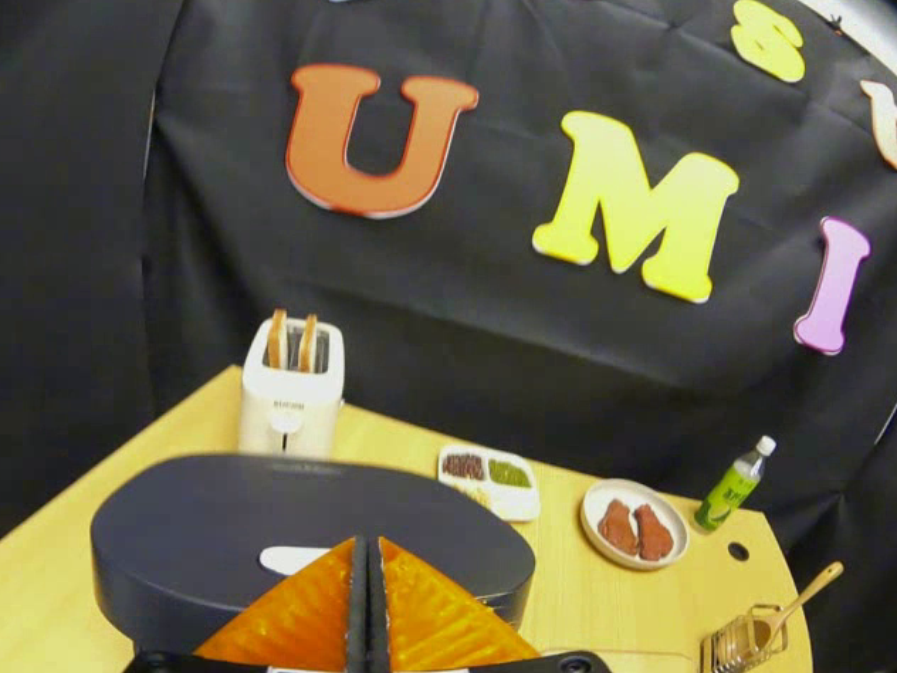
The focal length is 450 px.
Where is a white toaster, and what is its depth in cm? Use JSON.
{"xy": [291, 391], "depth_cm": 46.8}
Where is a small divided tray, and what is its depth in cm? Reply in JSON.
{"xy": [488, 479], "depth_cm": 61.6}
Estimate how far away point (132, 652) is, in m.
0.27
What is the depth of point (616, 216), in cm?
62.9
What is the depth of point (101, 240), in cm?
63.8
